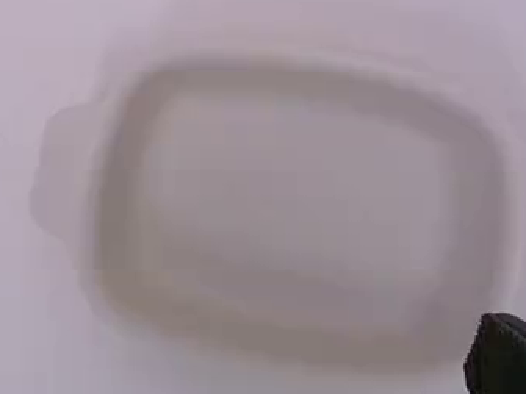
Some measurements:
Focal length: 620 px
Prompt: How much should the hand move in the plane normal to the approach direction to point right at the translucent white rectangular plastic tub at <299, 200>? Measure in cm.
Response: 6.1 centimeters to the right; 9.5 centimeters down

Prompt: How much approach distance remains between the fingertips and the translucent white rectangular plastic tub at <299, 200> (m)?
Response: About 0.193 meters

